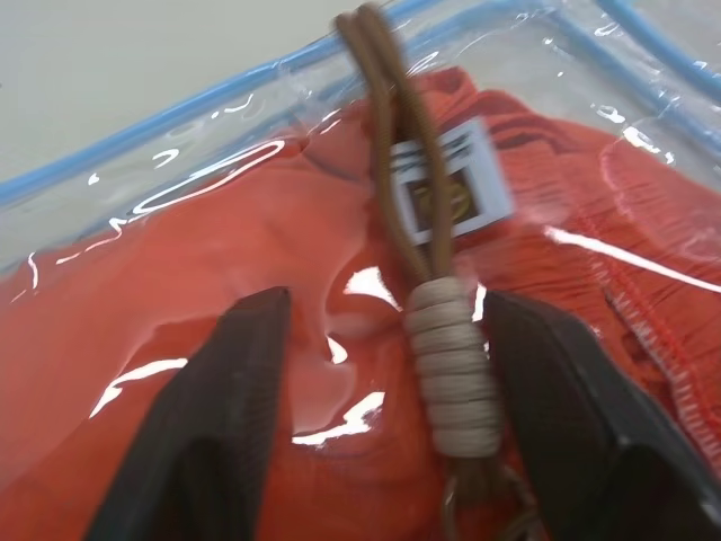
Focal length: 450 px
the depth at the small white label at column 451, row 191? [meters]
0.109
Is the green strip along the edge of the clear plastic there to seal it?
The strip is blue, not green.
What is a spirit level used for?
Checking whether a surface is level.
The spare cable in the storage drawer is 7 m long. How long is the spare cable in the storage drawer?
It's 7 m long.
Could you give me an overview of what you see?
I see bright fabric under shiny, clear plastic, with a small label and some stitching on the fabric. A brown cord loop with a wrapped section lies in front of it, and the surface behind is pale.
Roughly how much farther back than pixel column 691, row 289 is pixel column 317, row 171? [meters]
0.025
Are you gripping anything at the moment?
No, my dark fingers are apart and don't appear to be gripping anything.
